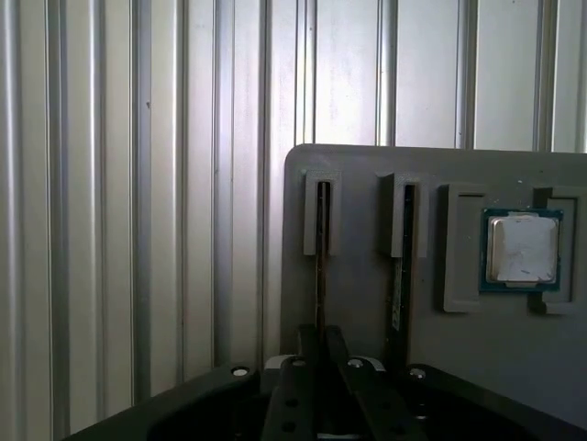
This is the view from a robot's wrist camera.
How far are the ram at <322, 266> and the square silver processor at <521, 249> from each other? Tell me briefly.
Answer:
Straight line: 87 millimetres.
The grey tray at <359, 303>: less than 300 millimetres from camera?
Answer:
yes
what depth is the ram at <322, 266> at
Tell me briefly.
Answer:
Close to 159 millimetres.
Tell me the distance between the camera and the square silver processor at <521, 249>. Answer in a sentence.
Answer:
I'd estimate 157 millimetres.
